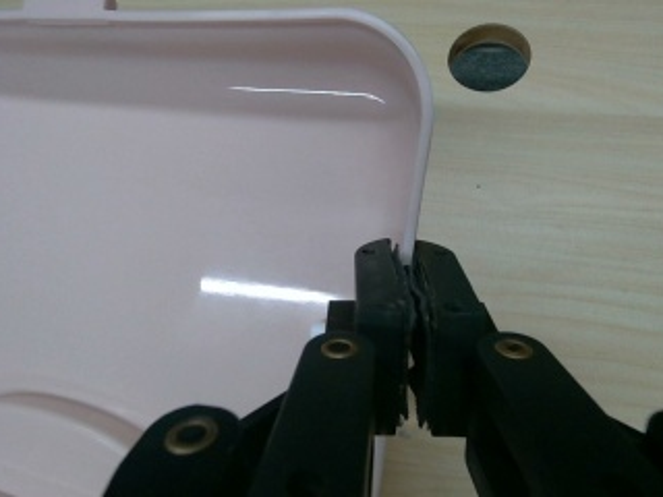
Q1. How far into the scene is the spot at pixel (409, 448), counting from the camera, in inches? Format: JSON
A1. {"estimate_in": 8.9}

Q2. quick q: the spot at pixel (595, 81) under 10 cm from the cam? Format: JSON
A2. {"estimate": false}

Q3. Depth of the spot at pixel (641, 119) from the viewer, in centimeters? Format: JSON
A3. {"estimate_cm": 23.5}

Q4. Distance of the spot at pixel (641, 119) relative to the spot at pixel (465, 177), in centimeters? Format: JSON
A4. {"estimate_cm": 10.0}

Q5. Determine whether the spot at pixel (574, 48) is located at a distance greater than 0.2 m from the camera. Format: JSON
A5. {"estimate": true}

